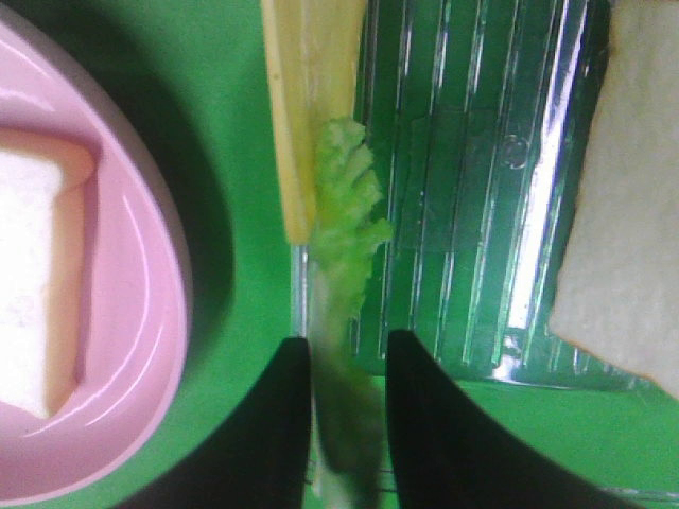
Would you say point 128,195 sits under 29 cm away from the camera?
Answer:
yes
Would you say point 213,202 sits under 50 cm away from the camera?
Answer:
yes
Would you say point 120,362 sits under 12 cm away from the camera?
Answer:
no
